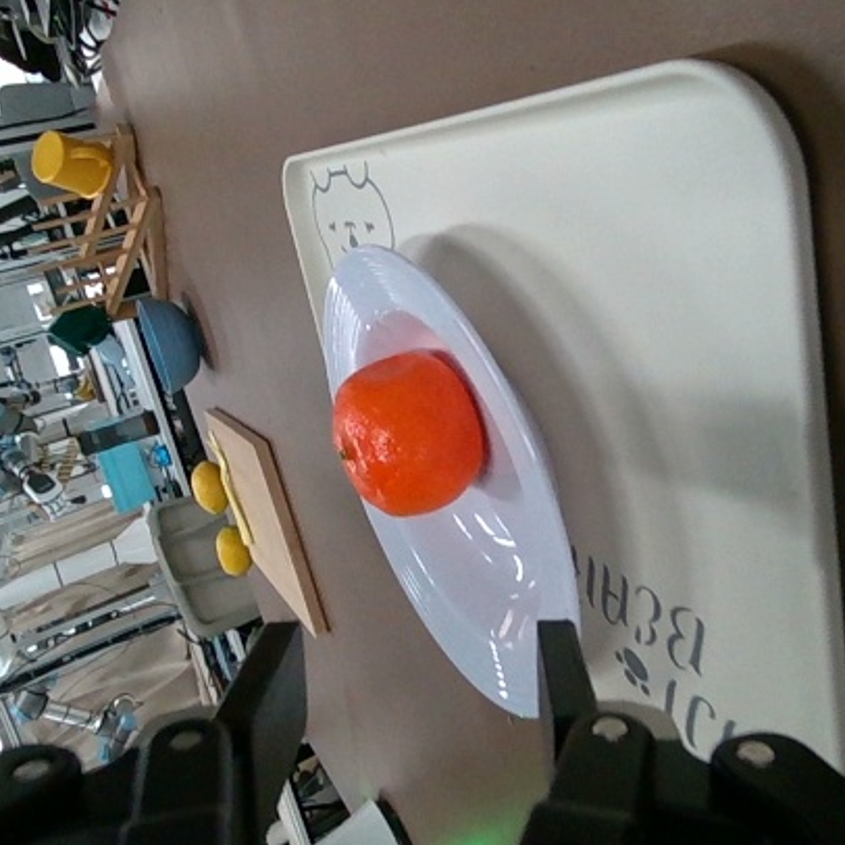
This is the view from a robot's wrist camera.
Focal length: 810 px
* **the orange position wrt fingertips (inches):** left by 0.5, up by 0.4, forward by 7.1
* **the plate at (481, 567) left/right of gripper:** right
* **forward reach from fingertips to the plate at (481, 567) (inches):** 10.1
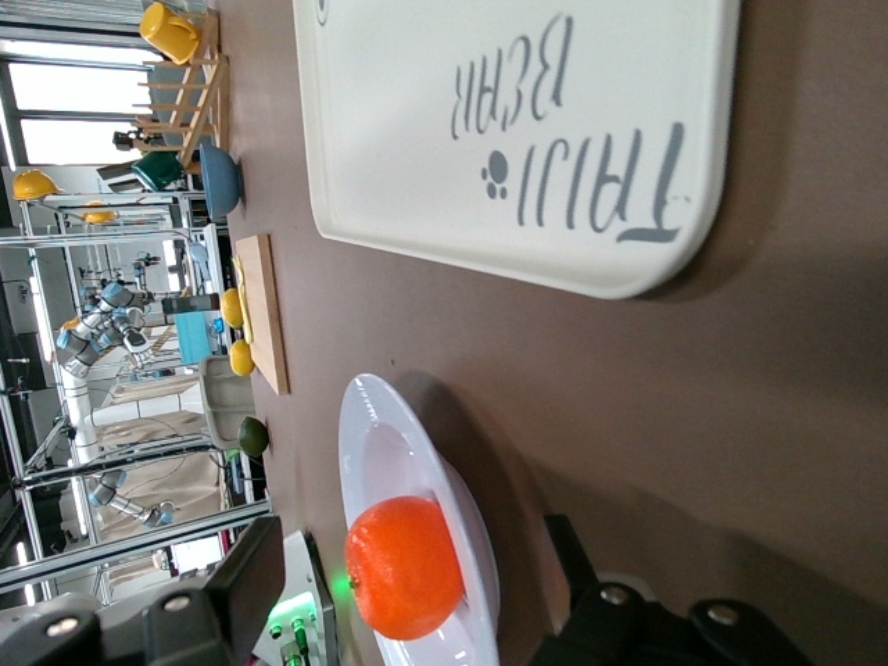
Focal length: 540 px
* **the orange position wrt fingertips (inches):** left by 0.4, down by 2.6, forward by 3.8
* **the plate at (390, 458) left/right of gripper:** left
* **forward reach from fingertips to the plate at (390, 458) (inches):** 7.1
